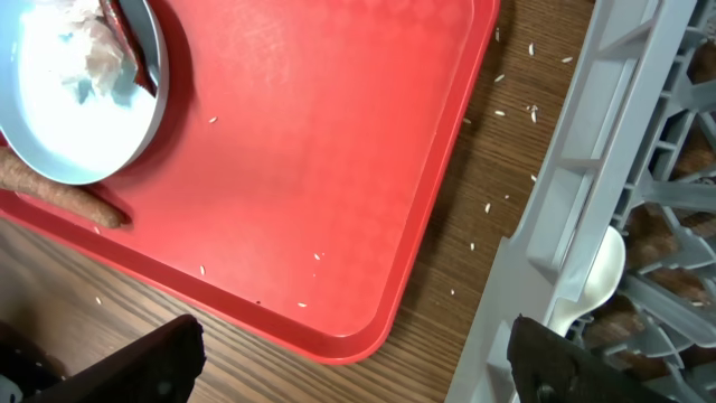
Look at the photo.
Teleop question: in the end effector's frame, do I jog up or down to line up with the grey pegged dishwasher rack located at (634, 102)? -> up
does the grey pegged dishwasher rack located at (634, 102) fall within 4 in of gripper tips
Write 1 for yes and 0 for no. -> 0
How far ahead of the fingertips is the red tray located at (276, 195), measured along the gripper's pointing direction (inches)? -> 7.2 in
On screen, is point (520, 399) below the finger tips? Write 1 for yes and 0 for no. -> 1
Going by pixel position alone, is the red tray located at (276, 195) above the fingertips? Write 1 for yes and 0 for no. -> 1
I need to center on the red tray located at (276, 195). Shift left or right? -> left
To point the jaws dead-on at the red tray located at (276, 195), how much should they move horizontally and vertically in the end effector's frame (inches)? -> 2.4 in to the left, 1.6 in down
